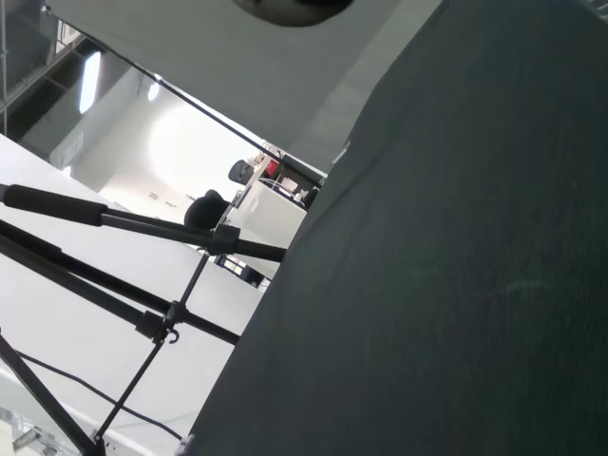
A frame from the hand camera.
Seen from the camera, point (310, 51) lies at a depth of 7 ft.
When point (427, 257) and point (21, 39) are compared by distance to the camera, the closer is point (427, 257).
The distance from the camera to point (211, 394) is 2 ft.
